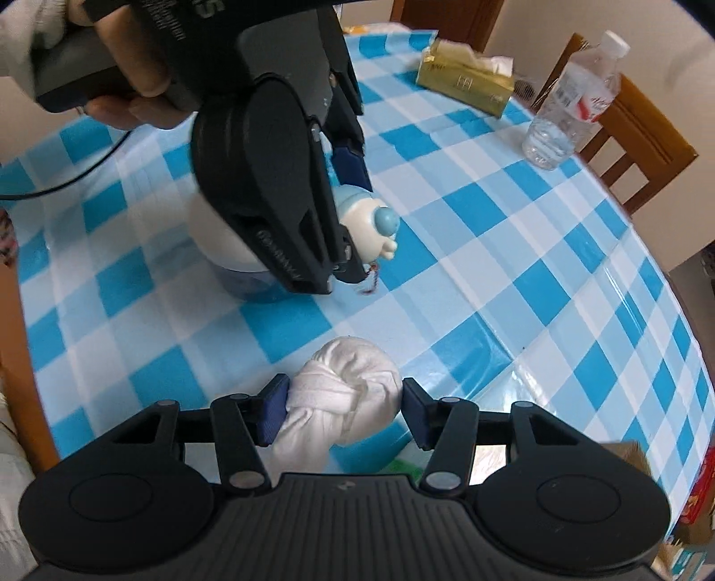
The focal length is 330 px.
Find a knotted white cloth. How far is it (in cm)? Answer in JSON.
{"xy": [343, 396], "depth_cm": 13.6}
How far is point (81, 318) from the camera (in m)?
0.233
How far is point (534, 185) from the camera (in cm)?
34.5
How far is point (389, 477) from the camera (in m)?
0.063
